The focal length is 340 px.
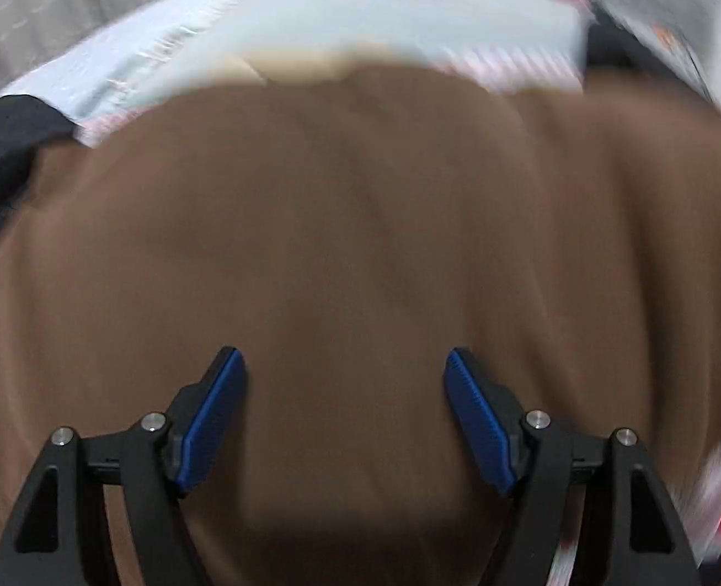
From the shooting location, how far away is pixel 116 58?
0.42m

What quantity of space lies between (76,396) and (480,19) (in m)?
0.76

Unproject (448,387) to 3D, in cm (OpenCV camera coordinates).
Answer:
(3.1, 3.3, 11.3)

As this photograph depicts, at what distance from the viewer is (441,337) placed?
0.407 feet

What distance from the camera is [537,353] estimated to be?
11.5 centimetres

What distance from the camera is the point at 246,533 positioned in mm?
100

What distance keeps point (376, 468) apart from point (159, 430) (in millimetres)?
73

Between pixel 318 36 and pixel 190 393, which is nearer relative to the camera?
pixel 190 393

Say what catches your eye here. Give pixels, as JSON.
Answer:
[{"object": "large brown corduroy garment", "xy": [357, 222]}]

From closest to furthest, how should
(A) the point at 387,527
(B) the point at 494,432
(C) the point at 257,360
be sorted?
(B) the point at 494,432, (A) the point at 387,527, (C) the point at 257,360

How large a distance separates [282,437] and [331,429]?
0.060 feet

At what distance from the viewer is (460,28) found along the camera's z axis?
1.403 ft

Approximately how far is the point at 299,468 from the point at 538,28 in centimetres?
79.1

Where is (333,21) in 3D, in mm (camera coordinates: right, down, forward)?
(-39, -440, 421)

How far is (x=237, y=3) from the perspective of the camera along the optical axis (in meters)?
0.52

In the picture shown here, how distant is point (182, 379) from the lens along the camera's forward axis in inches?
4.99

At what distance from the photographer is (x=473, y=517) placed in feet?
0.33

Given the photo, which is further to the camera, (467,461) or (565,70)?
(565,70)
